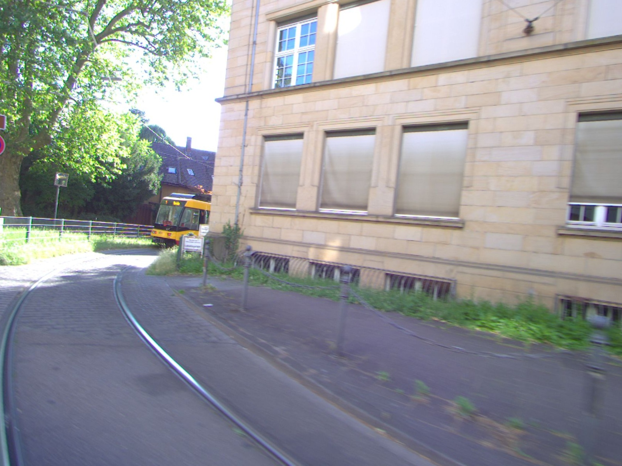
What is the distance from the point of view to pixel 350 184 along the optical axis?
1199cm

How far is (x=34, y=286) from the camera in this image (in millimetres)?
7122

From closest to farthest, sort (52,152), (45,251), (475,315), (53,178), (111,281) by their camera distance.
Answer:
(475,315) < (111,281) < (45,251) < (52,152) < (53,178)

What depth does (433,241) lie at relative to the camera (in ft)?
33.9

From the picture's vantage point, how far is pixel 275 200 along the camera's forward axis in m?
13.5

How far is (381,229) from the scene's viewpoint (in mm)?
11118

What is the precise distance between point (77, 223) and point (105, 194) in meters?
3.03

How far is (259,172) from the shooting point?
1377 centimetres

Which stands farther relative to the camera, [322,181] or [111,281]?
[322,181]

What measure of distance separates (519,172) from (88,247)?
15037 mm

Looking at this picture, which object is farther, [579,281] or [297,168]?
[297,168]

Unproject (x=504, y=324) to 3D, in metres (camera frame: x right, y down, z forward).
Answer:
(3.41, 1.56, 6.85)

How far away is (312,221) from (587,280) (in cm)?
721

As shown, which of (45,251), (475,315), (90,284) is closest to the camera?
(475,315)

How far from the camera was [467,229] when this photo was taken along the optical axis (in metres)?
9.92

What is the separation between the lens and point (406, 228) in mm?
10747

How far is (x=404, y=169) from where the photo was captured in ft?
36.5

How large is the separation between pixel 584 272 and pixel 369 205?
5.33 meters

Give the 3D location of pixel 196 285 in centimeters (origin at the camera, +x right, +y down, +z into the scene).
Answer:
(-259, 115, 856)

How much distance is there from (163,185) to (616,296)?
110 feet

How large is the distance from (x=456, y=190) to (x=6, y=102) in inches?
693

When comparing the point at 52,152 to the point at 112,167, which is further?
the point at 112,167

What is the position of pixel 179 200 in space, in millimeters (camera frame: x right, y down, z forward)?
(-7642, -1806, 22150)
